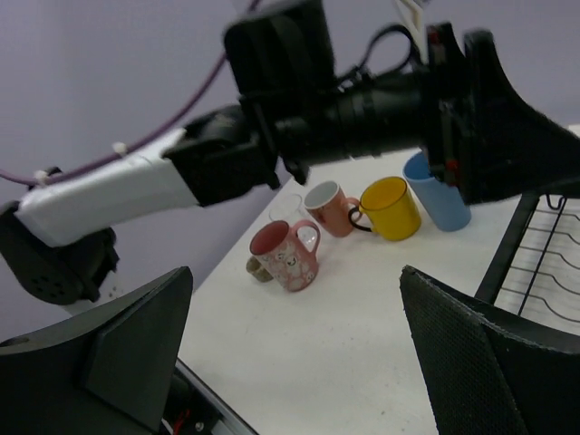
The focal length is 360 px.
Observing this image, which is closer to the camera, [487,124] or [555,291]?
[487,124]

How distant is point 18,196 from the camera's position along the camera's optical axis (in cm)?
68.4

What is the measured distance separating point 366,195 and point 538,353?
0.61 metres

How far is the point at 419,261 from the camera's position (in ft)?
1.94

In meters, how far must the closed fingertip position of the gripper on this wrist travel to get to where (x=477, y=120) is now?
0.14

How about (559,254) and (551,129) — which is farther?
(559,254)

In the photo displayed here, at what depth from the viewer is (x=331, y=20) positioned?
793mm

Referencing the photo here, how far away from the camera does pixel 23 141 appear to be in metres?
0.68

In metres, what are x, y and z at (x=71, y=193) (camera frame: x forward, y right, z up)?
(0.313, -0.201, 0.026)

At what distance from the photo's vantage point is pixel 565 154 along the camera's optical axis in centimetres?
21.0

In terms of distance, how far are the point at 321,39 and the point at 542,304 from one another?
0.40 metres

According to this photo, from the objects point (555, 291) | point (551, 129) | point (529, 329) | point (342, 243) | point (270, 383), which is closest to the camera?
point (529, 329)

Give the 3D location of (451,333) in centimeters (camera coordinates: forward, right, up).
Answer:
(9.8, 4.3, -3.0)

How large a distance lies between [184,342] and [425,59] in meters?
0.74

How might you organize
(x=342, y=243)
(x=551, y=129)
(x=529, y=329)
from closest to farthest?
(x=529, y=329) → (x=551, y=129) → (x=342, y=243)

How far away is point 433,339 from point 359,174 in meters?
0.79

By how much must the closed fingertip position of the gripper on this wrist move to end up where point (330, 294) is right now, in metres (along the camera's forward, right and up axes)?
(0.495, 0.061, -0.112)

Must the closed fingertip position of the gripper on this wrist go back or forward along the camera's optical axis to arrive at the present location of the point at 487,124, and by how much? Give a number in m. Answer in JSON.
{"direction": "forward", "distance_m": 0.055}

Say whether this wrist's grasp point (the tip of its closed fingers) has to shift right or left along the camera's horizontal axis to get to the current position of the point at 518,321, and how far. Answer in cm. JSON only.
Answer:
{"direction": "right", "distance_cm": 5.5}

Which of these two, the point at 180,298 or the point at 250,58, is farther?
the point at 250,58

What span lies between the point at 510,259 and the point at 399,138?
32.1cm

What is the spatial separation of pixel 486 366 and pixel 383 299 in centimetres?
51.1

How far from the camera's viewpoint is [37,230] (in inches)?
13.35

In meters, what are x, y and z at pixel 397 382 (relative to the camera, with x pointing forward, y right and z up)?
(0.466, 0.132, -0.210)

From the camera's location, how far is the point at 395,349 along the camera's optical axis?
1.644ft

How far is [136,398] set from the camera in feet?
0.32

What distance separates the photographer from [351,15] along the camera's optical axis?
757 millimetres
